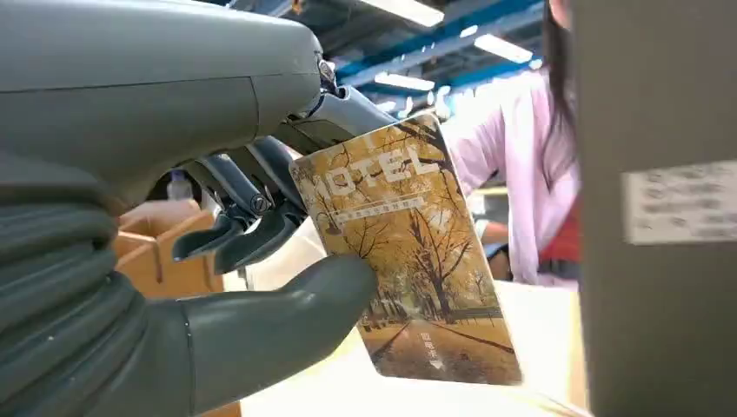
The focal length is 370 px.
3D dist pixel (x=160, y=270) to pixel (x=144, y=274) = 0.8 centimeters.
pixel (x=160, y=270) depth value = 18.9 centimeters.
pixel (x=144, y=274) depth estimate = 18.2 centimeters.
